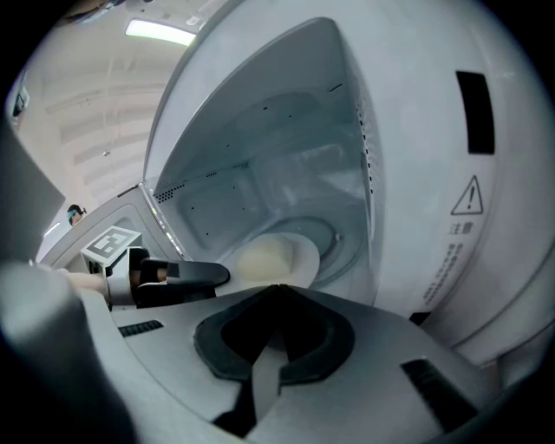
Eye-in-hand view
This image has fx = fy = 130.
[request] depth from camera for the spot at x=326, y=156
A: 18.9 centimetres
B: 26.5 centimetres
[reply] B
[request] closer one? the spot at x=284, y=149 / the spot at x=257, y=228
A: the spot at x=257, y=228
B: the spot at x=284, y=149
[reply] B
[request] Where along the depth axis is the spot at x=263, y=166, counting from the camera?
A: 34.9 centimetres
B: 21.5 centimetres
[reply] A
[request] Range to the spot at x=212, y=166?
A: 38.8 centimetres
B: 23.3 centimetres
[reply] B
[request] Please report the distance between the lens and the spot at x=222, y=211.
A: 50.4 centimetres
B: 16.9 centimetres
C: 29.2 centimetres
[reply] C
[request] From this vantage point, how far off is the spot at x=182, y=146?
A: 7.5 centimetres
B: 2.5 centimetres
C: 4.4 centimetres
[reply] A
